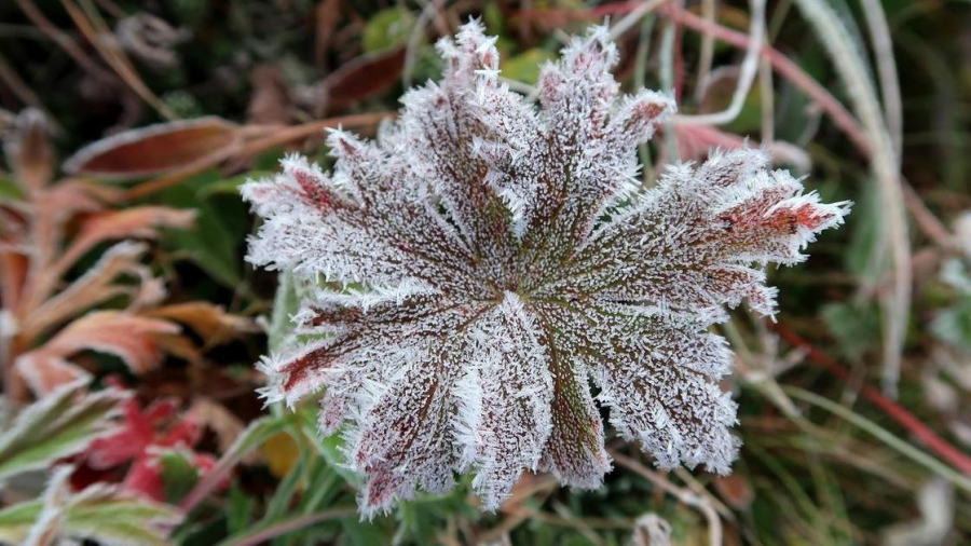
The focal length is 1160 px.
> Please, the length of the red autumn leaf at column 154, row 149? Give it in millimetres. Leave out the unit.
23
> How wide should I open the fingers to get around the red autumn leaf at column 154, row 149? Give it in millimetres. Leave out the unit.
6
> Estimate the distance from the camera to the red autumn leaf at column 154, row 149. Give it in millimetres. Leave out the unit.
152
